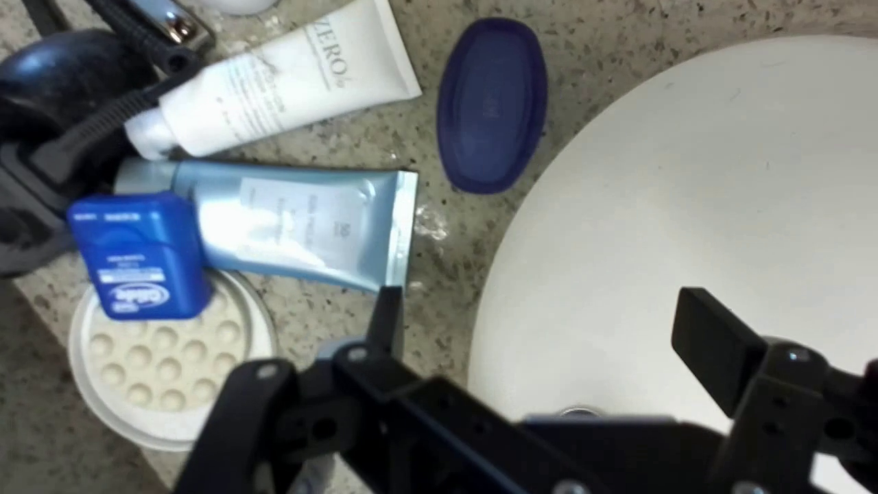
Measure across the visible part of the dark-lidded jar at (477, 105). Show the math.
True span ≈ 3.5 cm
Edges: (437, 104), (547, 108)
Span in pixels = √((547 - 437)² + (108 - 104)²) = 110 px
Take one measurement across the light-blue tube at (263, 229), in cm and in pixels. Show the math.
True span ≈ 4.5 cm
Edges: (261, 274), (267, 165)
Span in pixels = √((267 - 261)² + (274 - 165)²) = 109 px
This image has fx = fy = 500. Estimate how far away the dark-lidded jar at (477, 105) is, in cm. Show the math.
Distance from the camera = focal length × true span / span in pixels = 500 × 3.5 / 110 = 15.9 cm
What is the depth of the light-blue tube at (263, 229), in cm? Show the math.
Distance from the camera = focal length × true span / span in pixels = 500 × 4.5 / 109 = 20.6 cm
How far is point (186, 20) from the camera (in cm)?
20.5
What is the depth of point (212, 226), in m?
0.20
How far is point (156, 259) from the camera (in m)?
0.19
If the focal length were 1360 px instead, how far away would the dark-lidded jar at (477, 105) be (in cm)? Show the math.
Distance from the camera = focal length × true span / span in pixels = 1360 × 3.5 / 110 = 43.3 cm
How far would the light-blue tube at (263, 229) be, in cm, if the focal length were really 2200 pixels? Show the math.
Distance from the camera = focal length × true span / span in pixels = 2200 × 4.5 / 109 = 90.8 cm
